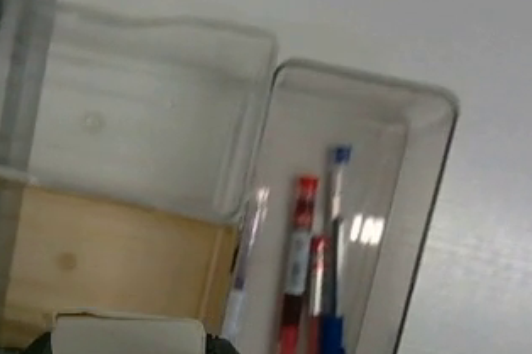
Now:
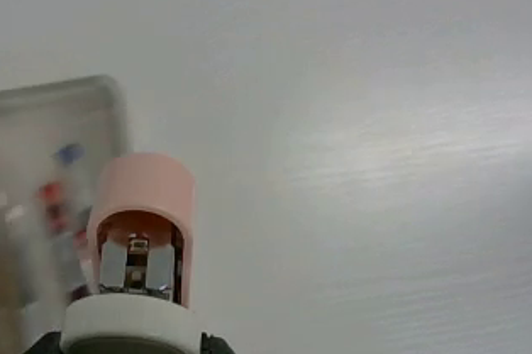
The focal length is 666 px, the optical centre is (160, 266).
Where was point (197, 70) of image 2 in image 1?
[508, 117]
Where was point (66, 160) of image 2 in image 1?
[336, 159]
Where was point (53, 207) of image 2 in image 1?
[304, 202]
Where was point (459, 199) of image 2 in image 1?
out of view
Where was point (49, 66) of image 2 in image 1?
[357, 56]
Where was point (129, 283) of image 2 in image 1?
moved
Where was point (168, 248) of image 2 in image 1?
moved
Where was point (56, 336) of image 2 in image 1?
on the gripper
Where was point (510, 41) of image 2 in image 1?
out of view
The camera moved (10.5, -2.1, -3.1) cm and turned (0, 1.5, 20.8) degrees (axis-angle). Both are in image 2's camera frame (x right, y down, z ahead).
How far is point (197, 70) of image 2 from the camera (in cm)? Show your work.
Same point in image 1: (508, 117)
Lens distortion: small
With the camera's turn undone = (508, 117) rotated by (0, -1.5, -20.8) degrees = (412, 9)
Shift in x = 412 - 197 = 215 px
Pixels from centre = 412 - 160 = 252 px
Depth = (focal length * move right - pixels from centre * move ahead) / shift = (666 * 10.5 - 252 * (-3.1)) / 215 = (6993 - (-781.2)) / 215 = 7774.2 / 215 = 36.2 cm
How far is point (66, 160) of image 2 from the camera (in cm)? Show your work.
Same point in image 1: (336, 159)
Lens distortion: small
With the camera's turn undone = (336, 159) rotated by (0, -1.5, -20.8) degrees = (269, 108)
Shift in x = 269 - 66 = 203 px
Pixels from centre = 269 - 160 = 109 px
Depth = (focal length * move right - pixels from centre * move ahead) / shift = (666 * 10.5 - 109 * (-3.1)) / 203 = (6993 - (-337.9)) / 203 = 7330.9 / 203 = 36.1 cm
